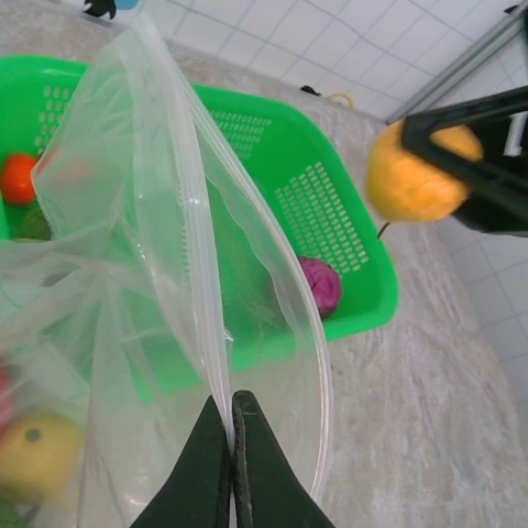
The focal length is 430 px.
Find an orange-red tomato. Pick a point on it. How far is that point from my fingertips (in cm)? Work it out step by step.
Where the fingertips would meet: at (231, 414), depth ≈ 9.6 cm
Orange-red tomato: at (14, 178), depth ≈ 33.3 cm
Ahead = object depth - fingertip depth = 33.3 - 9.6 = 23.7 cm
Right of the fingertips ≈ -16.5 cm
Down from the fingertips ≈ -10.1 cm
Straight-line distance = sqrt(ahead^2 + right^2 + down^2) = sqrt(23.7^2 + (-16.5)^2 + (-10.1)^2) = 30.6 cm
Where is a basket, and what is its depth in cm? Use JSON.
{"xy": [14, 98], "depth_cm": 31.8}
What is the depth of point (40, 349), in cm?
26.0
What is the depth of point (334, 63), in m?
0.741
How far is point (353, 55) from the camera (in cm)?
73.2
